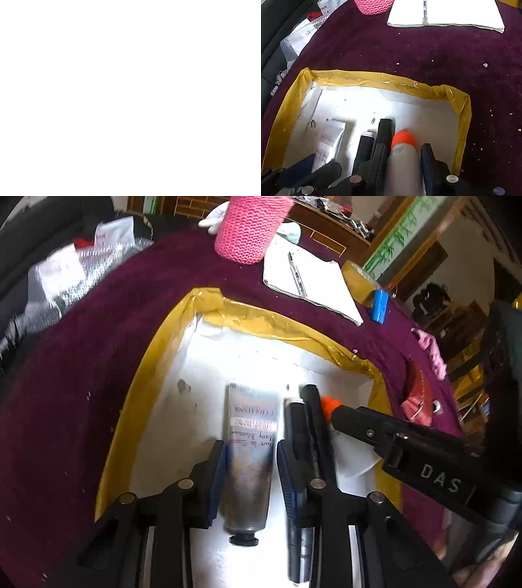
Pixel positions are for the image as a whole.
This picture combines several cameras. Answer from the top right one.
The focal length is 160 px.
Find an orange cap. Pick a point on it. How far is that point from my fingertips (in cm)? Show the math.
Where the fingertips would meet: at (402, 152), depth ~ 12.9 cm
Orange cap: at (403, 138), depth ~ 12.8 cm
Forward = object depth - fingertip depth = 12.8 - 12.9 = -0.1 cm
Right of the fingertips ~ 0.1 cm
Down from the fingertips ~ -1.2 cm
Distance = sqrt(forward**2 + right**2 + down**2) = sqrt((-0.1)**2 + 0.1**2 + (-1.2)**2) = 1.2 cm
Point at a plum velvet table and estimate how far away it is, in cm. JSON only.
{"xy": [517, 78], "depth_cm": 14.6}
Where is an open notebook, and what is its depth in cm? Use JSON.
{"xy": [449, 3], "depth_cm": 20.3}
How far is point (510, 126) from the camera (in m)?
0.130
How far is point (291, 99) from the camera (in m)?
0.153
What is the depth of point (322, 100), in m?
0.184
